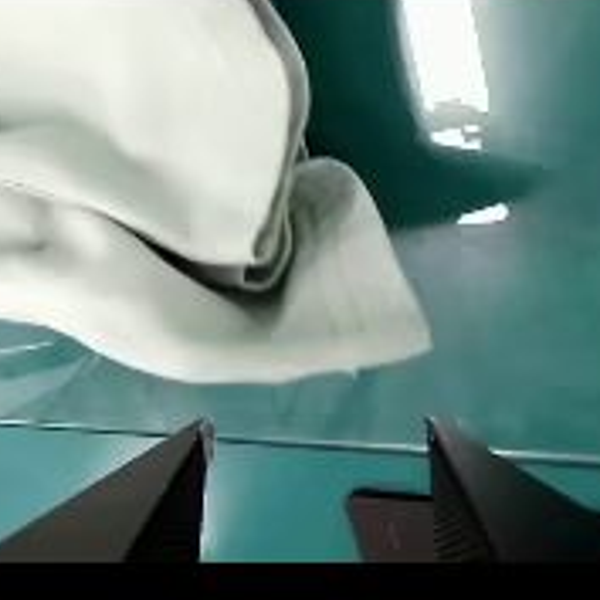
Q1. Tell me if pixel (527, 411) is farther away than pixel (588, 110).
A1. yes

Q2. Which has the lower depth value, pixel (500, 466) or pixel (554, 127)?
A2. pixel (500, 466)

Q3. Does pixel (269, 283) fall at a range of less than 10 in from the camera?
A3. yes

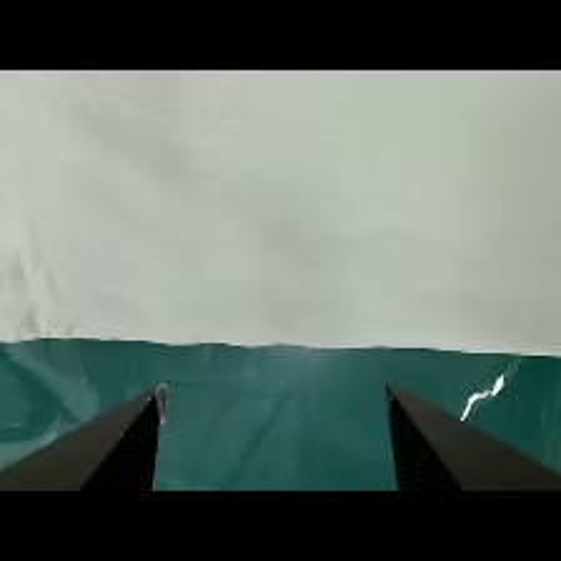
Q4. Tell me if pixel (479, 141) is farther away than pixel (58, 144).
A4. no

Q5. Which has the lower depth value, pixel (316, 101) or pixel (98, 123)?
A5. pixel (316, 101)

Q6. Does pixel (354, 216) fall at a range of less than 5.2 in from the camera?
A6. no

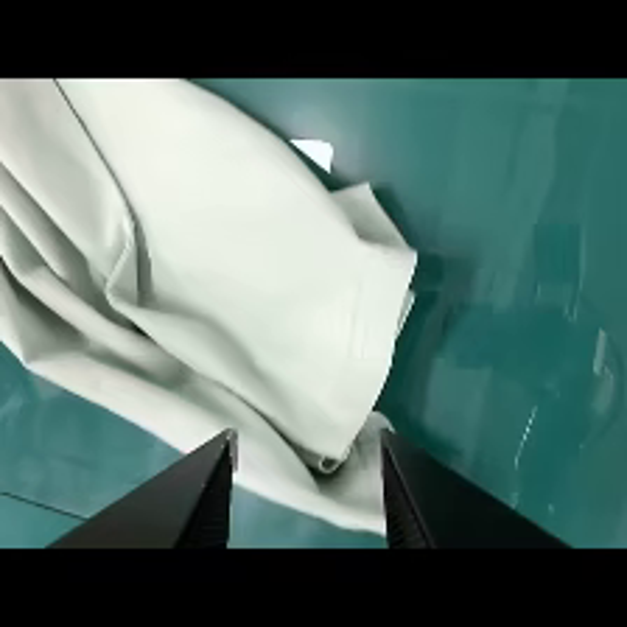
Q7. Tell me if pixel (359, 138) is farther away than pixel (102, 440).
A7. no

Q8. Does pixel (566, 208) fall at a range of less than 23 in from the camera?
A8. yes

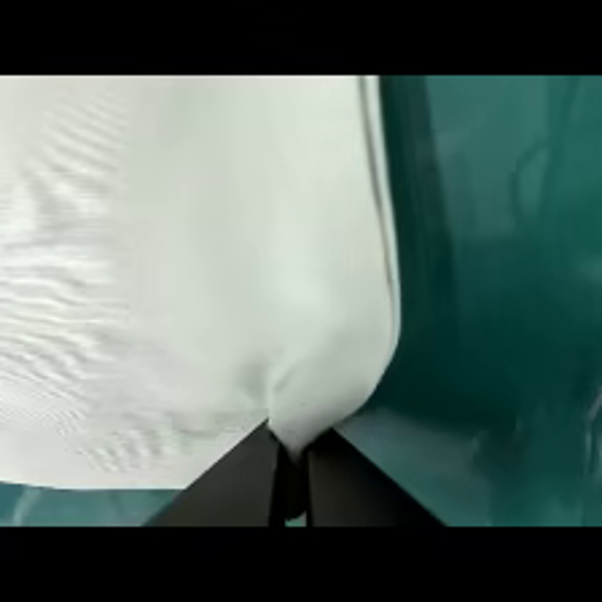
Q9. Does pixel (192, 506) fall at a range of less than 8 in from the camera?
A9. yes

